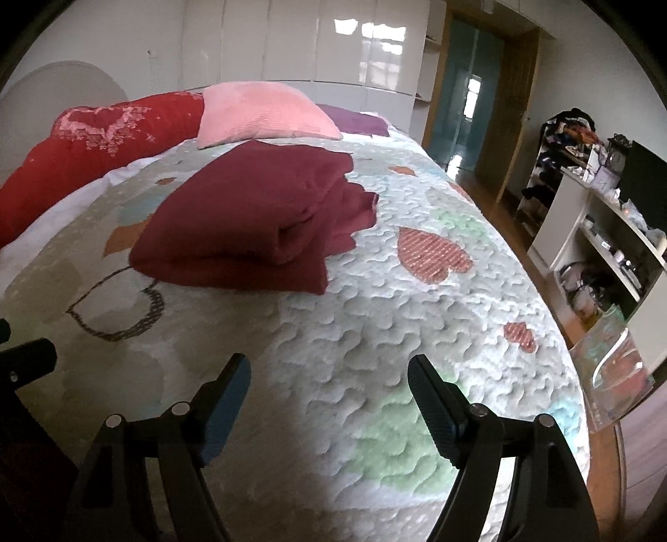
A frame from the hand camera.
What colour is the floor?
The floor is brown.
The pink pillow at 263,111 farther than the maroon garment at 250,225 by? Roughly is fine. Answer in a sentence.
The pink pillow at 263,111 is more remote from the camera than the maroon garment at 250,225 by 39 cm.
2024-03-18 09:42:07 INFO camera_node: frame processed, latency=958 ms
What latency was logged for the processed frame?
958 ms
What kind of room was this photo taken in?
It was taken in a bedroom.
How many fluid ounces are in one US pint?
16 US fluid ounces
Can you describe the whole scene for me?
A folded piece of dark red fabric lies on a bed with a patterned quilted cover, with red, pink and purple pillows or cushions towards the far side. Glossy white cabinets line the wall behind, and a door stands open near a cluttered white shelf unit on the right. Black gripper fingers show at the bottom of the view.
